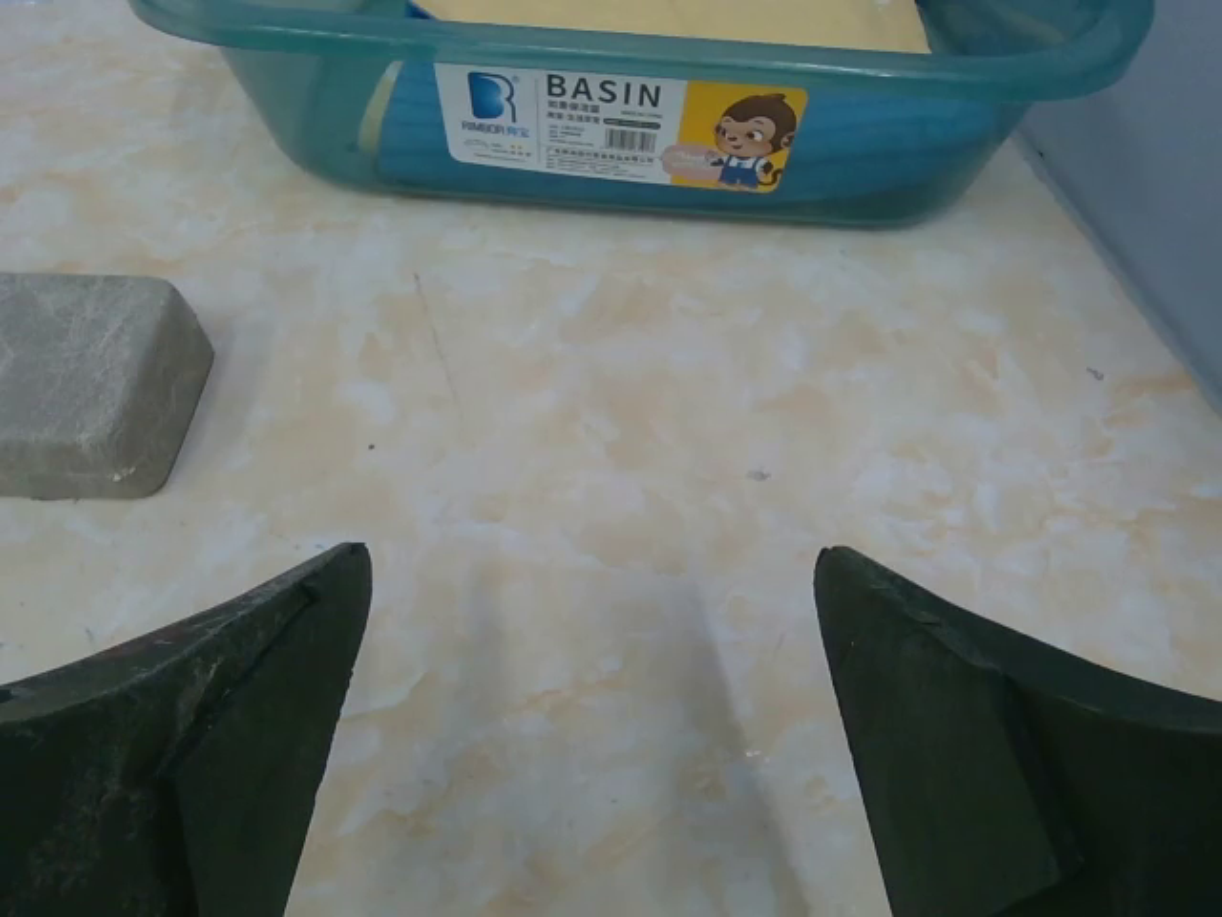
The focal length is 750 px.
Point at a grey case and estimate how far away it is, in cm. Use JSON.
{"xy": [86, 383], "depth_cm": 21.5}
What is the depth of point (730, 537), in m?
0.23
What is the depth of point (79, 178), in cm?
31.4
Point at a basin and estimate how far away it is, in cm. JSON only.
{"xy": [631, 115], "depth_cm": 25.6}
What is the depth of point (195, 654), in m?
0.09
